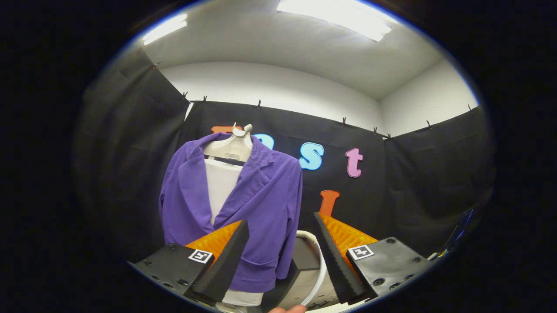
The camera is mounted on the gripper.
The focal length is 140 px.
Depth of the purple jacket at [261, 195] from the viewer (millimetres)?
roughly 360 mm

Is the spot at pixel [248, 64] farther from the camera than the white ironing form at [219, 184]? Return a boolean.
true

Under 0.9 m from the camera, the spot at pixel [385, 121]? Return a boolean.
false

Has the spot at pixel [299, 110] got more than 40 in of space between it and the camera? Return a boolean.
true

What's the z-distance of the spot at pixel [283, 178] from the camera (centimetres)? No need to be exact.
roughly 39 cm

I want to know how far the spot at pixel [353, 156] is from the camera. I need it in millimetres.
roughly 1128 mm

